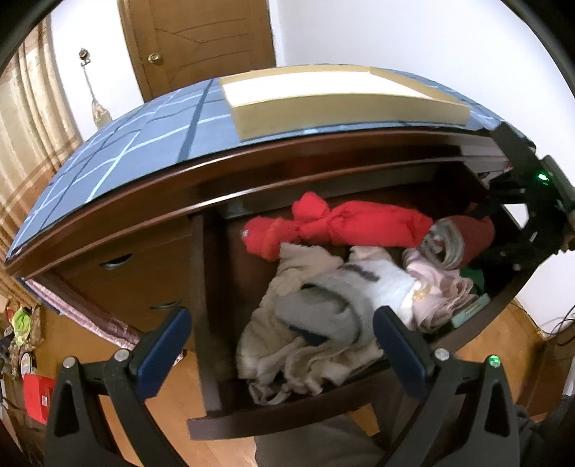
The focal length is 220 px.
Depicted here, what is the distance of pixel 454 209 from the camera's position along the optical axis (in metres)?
0.286

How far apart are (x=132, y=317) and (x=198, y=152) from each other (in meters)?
0.444

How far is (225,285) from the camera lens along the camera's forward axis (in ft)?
0.777

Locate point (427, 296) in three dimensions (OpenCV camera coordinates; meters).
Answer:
(0.134, 0.047, 0.169)

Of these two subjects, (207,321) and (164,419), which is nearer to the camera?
(207,321)

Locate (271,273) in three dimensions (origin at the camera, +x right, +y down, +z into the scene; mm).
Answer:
(-12, 32, 251)

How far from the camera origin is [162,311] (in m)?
0.413

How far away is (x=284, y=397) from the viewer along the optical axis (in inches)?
5.87

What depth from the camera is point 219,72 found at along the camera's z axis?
1.029 meters

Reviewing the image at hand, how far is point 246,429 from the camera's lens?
0.315 feet

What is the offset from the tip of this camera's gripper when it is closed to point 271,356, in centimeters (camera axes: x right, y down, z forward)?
(-0.7, 5.5, 3.2)

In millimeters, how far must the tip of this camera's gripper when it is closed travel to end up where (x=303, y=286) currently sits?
39

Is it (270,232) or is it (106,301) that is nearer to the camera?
(270,232)

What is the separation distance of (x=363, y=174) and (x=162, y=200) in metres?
0.259

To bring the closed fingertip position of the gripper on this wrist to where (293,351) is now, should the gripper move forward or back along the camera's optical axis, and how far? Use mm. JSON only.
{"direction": "forward", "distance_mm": 31}

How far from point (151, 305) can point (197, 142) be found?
35.6cm

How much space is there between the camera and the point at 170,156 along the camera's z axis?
163 mm

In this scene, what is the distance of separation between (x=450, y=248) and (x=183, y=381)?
3.004ft

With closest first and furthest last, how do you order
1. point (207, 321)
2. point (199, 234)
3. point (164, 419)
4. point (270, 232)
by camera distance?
point (207, 321) → point (199, 234) → point (270, 232) → point (164, 419)

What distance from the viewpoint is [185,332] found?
9.7 cm

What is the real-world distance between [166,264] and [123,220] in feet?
0.440

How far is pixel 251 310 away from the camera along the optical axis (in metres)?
0.222

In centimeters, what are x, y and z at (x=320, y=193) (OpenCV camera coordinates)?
(5.5, -7.2, 30.1)

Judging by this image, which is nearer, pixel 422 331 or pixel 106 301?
pixel 422 331

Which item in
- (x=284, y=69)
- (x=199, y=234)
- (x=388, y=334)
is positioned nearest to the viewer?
(x=388, y=334)

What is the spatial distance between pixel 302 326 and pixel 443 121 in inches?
10.46

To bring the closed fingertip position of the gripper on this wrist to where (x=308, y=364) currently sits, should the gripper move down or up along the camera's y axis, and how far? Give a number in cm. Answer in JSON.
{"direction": "down", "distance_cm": 5.9}
